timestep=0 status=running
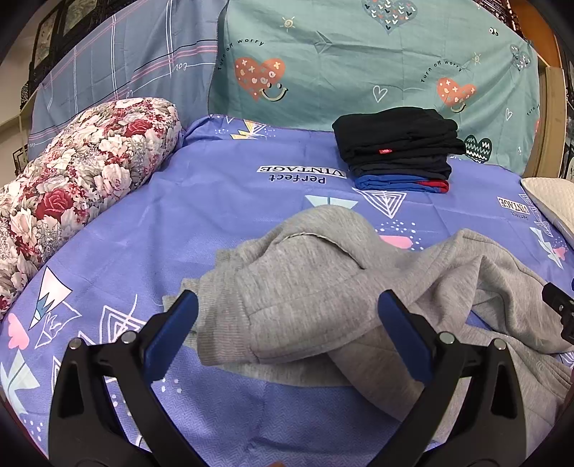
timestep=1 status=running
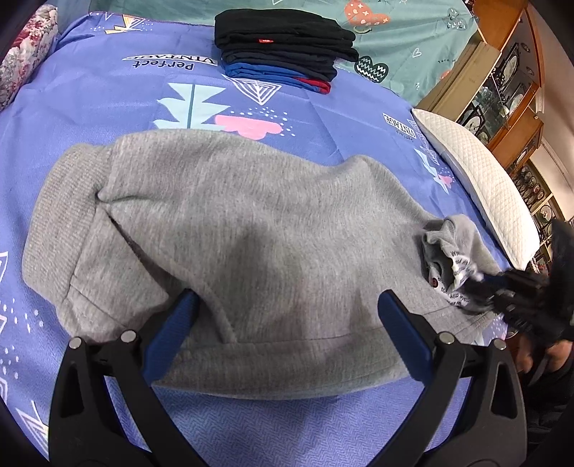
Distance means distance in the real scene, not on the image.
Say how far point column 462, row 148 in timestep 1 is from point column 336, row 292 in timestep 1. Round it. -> around 0.75 m
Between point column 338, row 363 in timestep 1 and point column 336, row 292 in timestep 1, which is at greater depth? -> point column 336, row 292 in timestep 1
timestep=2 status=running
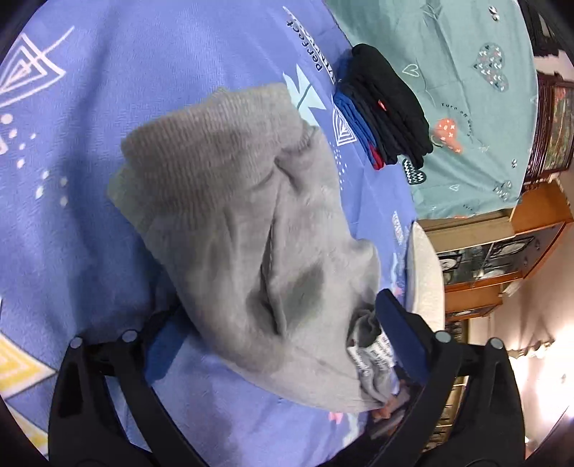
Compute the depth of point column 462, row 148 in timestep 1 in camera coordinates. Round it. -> around 0.52 m
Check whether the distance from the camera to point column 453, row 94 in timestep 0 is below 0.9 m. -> yes
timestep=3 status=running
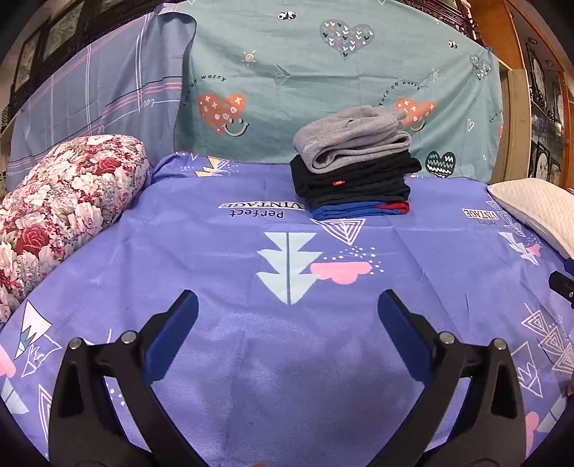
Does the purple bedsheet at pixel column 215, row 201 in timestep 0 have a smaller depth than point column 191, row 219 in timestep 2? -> no
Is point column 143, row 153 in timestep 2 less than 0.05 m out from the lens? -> no
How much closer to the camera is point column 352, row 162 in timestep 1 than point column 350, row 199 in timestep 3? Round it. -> 0.18 m
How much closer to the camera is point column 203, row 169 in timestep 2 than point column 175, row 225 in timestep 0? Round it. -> 0.23 m
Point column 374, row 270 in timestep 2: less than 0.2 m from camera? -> no
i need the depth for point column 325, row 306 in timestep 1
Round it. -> around 0.11 m
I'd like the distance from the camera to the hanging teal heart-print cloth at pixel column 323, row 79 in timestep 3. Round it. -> around 0.50 m
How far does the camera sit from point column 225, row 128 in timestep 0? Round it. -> around 0.54 m
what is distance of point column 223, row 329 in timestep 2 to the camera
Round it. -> around 0.08 m
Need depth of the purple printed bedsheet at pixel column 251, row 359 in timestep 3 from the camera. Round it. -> around 0.18 m
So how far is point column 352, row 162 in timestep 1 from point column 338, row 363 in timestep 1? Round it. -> around 0.18 m
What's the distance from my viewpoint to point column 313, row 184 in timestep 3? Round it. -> around 0.38 m
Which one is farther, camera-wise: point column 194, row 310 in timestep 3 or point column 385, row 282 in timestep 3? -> point column 385, row 282 in timestep 3
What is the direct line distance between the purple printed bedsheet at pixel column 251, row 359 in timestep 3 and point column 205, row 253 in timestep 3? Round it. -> around 0.19 m
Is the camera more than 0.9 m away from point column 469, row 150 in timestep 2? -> no
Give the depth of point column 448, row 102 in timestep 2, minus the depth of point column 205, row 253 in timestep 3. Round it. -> 0.12 m
